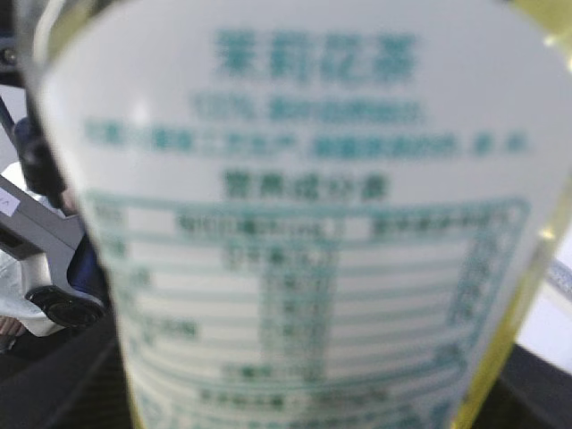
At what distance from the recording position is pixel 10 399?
2.61 inches

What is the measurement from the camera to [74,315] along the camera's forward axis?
0.437 m

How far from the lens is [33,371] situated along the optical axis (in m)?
0.076

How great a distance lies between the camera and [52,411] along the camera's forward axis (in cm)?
6.4

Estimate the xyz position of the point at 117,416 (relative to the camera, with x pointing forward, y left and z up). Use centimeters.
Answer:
(8.6, 3.3, -4.2)

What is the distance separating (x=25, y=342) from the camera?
3.605ft

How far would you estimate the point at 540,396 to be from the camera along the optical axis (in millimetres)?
66

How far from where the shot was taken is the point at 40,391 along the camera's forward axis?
69 mm

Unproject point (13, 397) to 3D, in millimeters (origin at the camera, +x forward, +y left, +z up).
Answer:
(67, 42, -30)

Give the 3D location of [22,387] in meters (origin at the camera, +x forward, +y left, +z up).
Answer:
(0.070, 0.042, -0.030)

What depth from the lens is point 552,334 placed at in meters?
0.294

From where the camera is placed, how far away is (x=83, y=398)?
0.071 m
